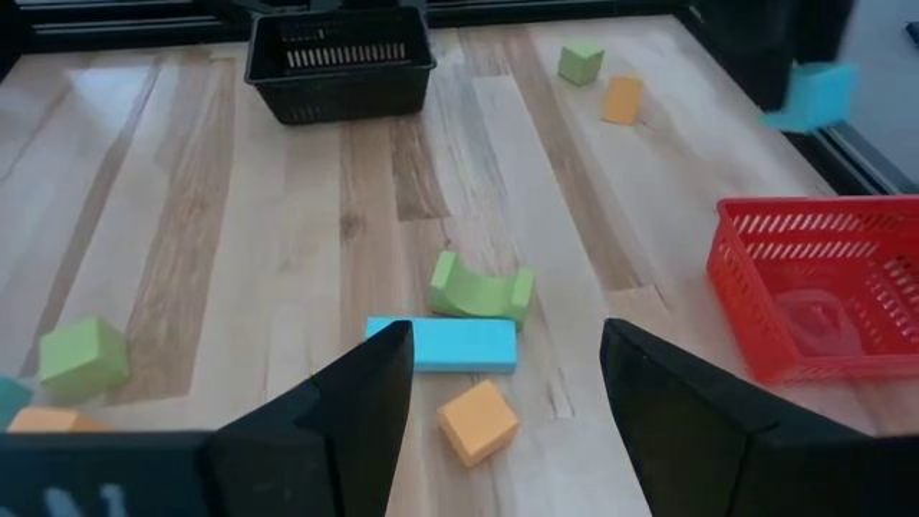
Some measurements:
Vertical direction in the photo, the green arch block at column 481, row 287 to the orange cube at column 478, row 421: down.
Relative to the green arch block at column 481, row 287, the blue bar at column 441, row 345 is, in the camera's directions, 2.4 centimetres to the left, 3.1 centimetres down and 3.6 centimetres back.
